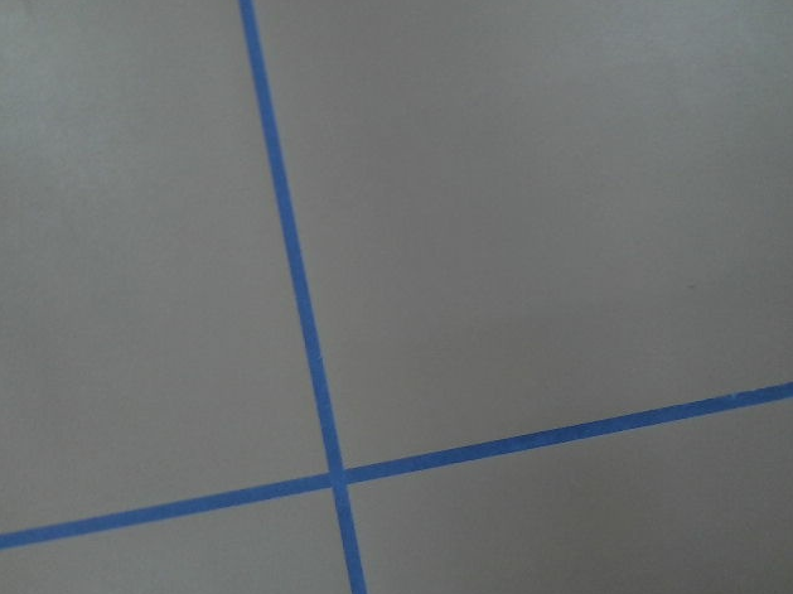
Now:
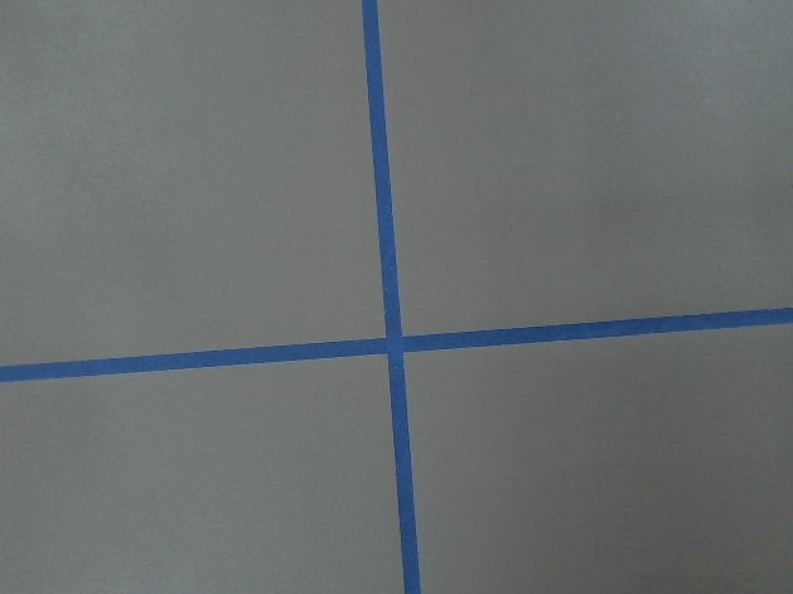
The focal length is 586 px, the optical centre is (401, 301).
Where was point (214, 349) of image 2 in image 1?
[167, 503]
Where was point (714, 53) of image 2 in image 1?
[604, 170]
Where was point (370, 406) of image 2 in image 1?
[320, 540]
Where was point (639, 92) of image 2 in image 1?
[539, 214]
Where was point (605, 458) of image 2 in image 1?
[547, 563]
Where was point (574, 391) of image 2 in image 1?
[510, 503]
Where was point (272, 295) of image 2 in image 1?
[217, 444]
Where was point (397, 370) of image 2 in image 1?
[343, 502]
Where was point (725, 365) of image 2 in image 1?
[647, 461]
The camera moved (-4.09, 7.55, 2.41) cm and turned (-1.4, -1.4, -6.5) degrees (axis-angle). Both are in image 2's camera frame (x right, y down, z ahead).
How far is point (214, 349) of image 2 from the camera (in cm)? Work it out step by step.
In image 1: (167, 503)
Lens distortion: small
With the camera's turn undone = (167, 503) rotated by (1.4, 1.4, 6.5) degrees = (165, 459)
Parallax in y = 459 − 349 = 110 px
Pixels from centre = 459 − 301 = 158 px
Depth = (focal length × move down − pixels from centre × move ahead) ÷ parallax = (586 × 7.55 − 158 × 2.41) ÷ 110 = (4424.3 − 380.78) ÷ 110 = 4043.52 ÷ 110 = 36.8 cm
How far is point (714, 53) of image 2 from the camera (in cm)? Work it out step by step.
In image 1: (604, 170)
Lens distortion: small
With the camera's turn undone = (604, 170) rotated by (1.4, 1.4, 6.5) degrees = (636, 179)
Parallax in y = 179 − 53 = 126 px
Pixels from centre = 179 − 301 = -122 px
Depth = (focal length × move down − pixels from centre × move ahead) ÷ parallax = (586 × 7.55 − (-122) × 2.41) ÷ 126 = (4424.3 − (-294.02)) ÷ 126 = 4718.32 ÷ 126 = 37.4 cm
